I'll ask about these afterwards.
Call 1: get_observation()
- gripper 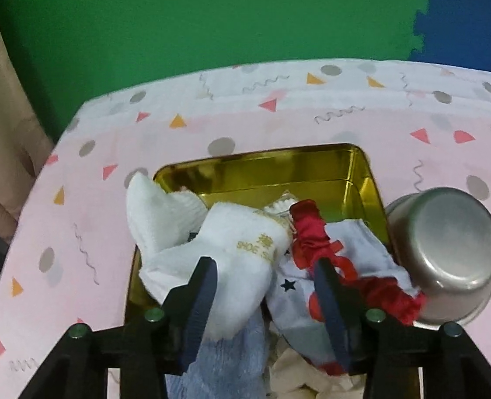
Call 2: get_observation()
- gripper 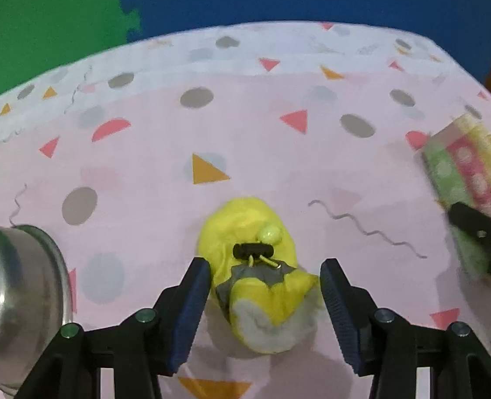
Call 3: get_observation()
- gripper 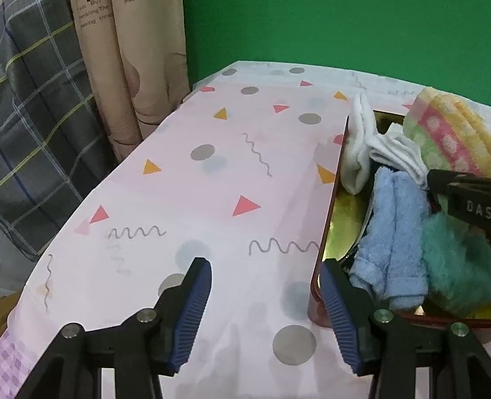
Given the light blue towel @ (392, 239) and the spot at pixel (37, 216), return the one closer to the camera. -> light blue towel @ (392, 239)
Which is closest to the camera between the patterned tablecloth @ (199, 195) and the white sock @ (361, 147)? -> white sock
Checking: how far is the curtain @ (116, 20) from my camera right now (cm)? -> 34
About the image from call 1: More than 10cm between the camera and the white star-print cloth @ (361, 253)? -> yes
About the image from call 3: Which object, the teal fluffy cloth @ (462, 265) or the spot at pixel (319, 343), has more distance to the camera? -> spot at pixel (319, 343)
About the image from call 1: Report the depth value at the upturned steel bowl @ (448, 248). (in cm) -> 14
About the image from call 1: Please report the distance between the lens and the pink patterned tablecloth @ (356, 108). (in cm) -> 29
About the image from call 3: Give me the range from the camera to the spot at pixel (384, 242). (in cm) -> 16
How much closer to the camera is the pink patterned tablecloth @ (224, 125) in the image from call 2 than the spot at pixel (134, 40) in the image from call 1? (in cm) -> 16
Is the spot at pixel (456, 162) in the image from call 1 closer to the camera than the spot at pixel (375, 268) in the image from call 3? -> no
